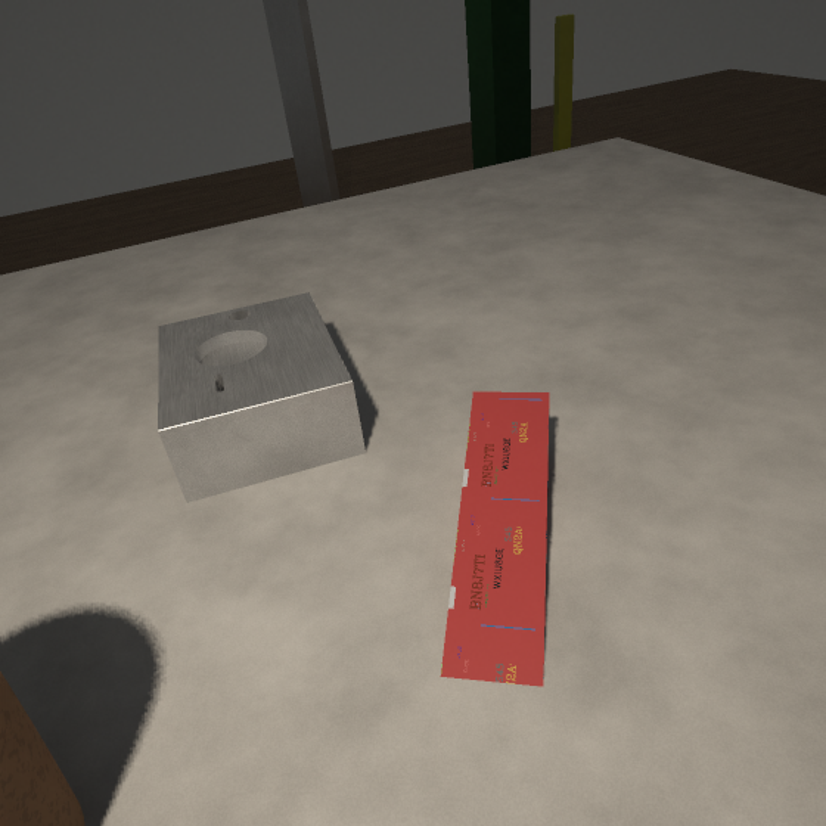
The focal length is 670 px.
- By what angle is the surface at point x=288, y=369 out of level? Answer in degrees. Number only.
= 0
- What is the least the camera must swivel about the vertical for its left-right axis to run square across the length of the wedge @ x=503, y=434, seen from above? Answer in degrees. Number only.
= 14
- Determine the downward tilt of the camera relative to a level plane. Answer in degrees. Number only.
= 35
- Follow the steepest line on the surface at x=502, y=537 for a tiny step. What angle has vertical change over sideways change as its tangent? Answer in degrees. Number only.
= 15
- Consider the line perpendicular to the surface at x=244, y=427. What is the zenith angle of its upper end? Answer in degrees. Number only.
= 90
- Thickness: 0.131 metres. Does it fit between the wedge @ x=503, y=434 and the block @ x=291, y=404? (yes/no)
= No
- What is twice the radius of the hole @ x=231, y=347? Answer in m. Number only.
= 0.046
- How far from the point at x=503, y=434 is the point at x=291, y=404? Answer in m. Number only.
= 0.119
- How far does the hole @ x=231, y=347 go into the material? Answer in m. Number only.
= 0.009
